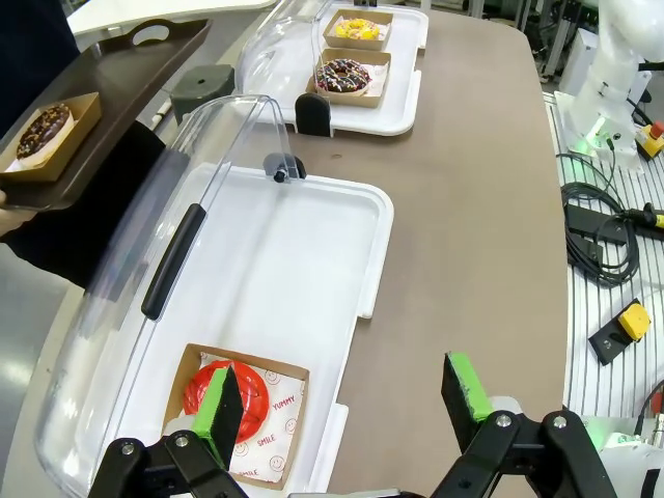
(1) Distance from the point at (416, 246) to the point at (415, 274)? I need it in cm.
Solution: 4.0 centimetres.
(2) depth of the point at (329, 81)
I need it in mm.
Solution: 586 millimetres.
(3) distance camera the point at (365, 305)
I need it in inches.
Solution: 16.2 inches.
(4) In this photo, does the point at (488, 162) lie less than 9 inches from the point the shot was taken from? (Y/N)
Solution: N.
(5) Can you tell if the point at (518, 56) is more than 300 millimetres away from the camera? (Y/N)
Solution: Y.
